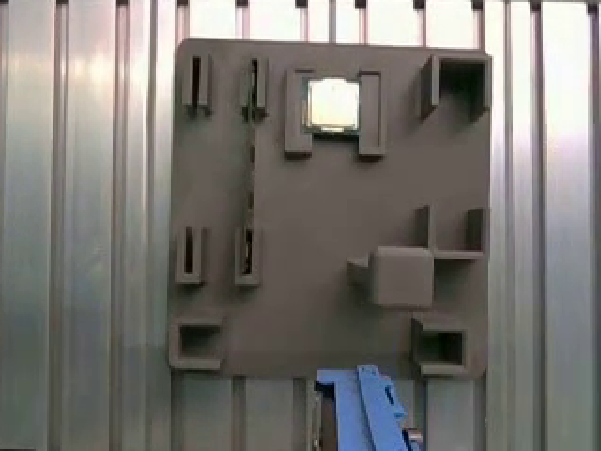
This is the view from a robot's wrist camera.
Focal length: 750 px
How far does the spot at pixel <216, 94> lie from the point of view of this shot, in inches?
19.0
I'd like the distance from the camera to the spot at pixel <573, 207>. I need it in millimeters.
492
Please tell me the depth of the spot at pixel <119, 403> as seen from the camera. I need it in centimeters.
48.5
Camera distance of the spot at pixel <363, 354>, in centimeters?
48.0
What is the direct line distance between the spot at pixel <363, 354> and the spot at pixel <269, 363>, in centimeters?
6.1
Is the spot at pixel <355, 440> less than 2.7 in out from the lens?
No.
